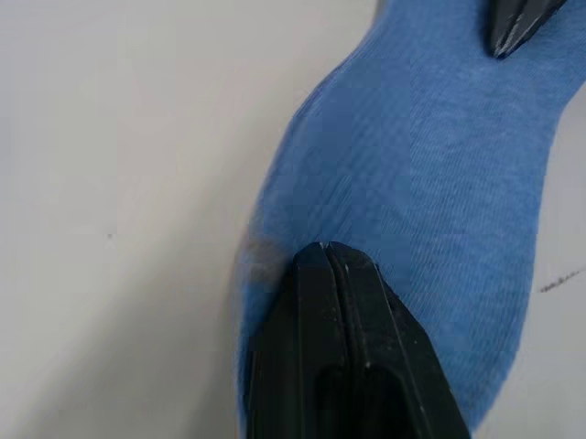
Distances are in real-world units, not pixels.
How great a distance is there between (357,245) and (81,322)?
80mm

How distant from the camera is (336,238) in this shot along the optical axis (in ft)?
0.315

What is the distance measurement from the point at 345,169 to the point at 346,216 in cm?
1.4

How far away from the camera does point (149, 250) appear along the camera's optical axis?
110mm

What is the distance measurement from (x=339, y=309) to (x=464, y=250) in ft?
0.170

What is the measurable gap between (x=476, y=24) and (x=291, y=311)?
0.139 meters

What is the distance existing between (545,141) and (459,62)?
0.041 m

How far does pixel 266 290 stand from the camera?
3.23 inches

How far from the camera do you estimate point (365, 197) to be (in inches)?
4.04

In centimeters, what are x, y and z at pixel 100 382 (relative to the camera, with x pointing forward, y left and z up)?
(9.4, 5.1, -4.3)

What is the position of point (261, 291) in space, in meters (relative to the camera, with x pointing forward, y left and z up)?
(0.082, 0.007, -0.016)

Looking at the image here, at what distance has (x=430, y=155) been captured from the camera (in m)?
0.112

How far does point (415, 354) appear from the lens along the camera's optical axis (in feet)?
0.196

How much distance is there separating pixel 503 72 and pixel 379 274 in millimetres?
108

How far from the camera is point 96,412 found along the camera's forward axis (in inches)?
3.60

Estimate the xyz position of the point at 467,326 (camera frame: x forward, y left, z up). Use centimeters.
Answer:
(8.9, -4.3, -2.6)

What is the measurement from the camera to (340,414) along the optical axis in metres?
0.057

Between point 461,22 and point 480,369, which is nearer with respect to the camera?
point 480,369

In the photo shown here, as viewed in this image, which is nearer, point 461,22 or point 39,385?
point 39,385

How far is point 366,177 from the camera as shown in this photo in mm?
105
